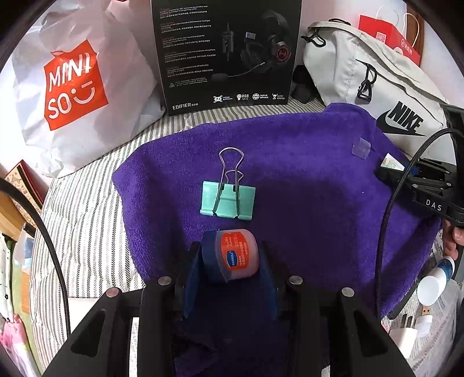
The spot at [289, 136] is 0.017 m above the bed.
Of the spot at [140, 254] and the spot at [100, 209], the spot at [140, 254] is higher.
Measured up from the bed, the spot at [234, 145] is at 0.020 m.
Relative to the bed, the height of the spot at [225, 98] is 0.018 m.
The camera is 0.132 m above the bed.
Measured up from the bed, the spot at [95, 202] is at 0.000 m.
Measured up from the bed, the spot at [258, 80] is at 0.048 m.
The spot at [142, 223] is 0.035 m above the bed.
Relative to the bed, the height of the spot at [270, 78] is 0.051 m.
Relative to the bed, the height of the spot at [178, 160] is 0.023 m.
